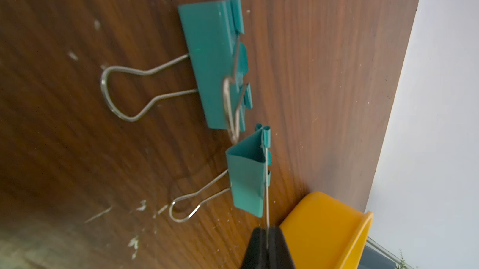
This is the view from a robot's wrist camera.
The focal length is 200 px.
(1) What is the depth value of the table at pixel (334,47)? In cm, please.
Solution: 18.3 cm
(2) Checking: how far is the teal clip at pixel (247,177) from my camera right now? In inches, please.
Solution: 4.3 in
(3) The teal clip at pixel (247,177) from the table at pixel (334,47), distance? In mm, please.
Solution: 138 mm
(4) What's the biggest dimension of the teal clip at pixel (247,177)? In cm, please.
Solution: 4.7 cm
